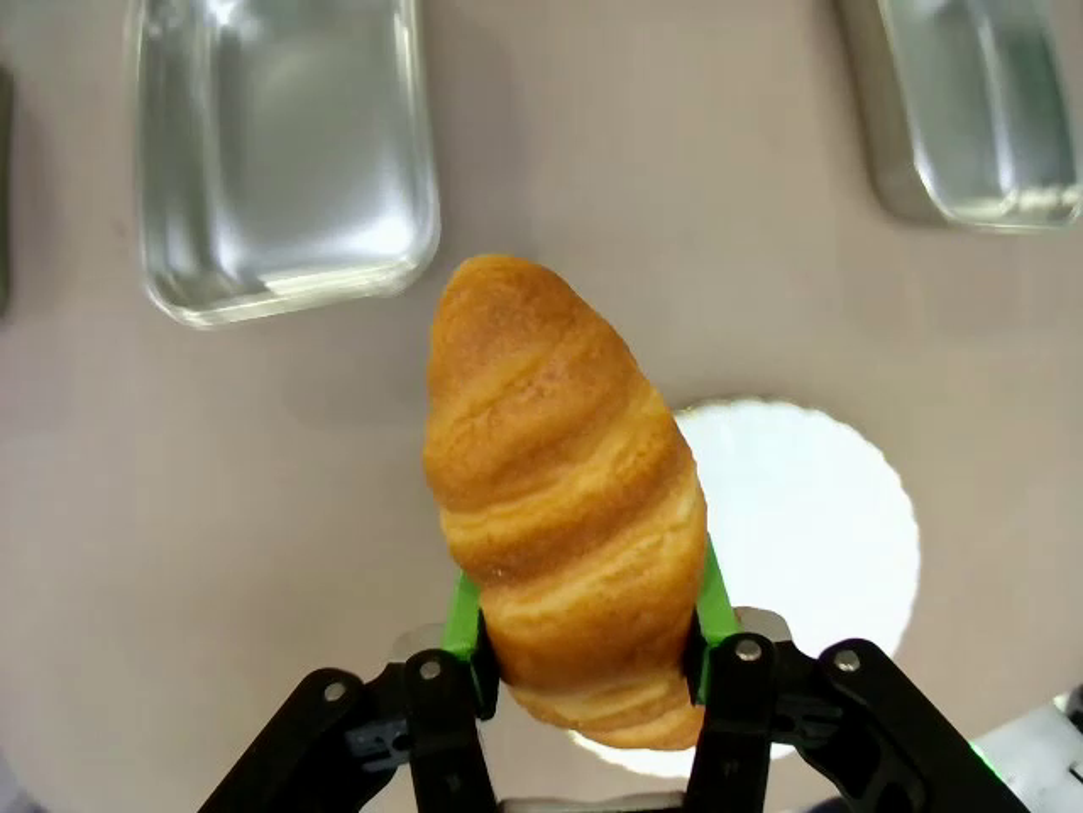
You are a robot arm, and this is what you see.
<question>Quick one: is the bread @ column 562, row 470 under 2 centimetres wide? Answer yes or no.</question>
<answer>no</answer>
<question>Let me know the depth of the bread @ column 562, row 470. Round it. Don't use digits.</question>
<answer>eleven centimetres</answer>
